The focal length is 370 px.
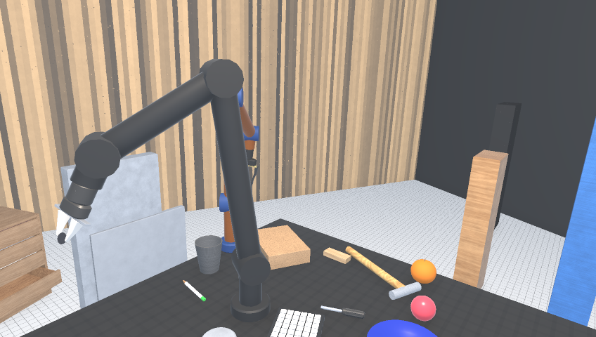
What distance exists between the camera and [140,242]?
2147 millimetres

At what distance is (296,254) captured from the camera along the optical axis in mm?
1282

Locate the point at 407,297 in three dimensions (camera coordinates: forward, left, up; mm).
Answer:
(1134, -334, -394)

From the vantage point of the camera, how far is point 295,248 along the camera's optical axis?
130.3 cm

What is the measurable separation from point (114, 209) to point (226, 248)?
3.214 ft

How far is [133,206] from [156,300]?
1.15 m

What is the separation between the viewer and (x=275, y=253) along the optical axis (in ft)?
4.13

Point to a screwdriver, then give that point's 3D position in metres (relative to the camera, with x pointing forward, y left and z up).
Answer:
[347,312], at (1.031, -0.138, -0.399)

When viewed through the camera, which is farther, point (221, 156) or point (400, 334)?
point (400, 334)

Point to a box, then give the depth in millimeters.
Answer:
(282,247), 1305 millimeters

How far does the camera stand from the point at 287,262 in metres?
1.28

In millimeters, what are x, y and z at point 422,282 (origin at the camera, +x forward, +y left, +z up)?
(1190, -398, -366)

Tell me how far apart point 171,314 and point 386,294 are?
634 mm

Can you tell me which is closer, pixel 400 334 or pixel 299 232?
pixel 400 334

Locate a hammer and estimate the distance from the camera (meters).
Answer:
(386, 276), 1.202 meters

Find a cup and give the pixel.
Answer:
(209, 254)

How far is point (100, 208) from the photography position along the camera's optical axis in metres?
1.94

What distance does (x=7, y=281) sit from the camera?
1.92 m

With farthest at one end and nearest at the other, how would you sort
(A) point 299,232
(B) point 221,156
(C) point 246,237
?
(A) point 299,232 > (C) point 246,237 > (B) point 221,156

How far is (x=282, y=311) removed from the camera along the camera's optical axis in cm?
102.2

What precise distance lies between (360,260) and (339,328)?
0.36 m
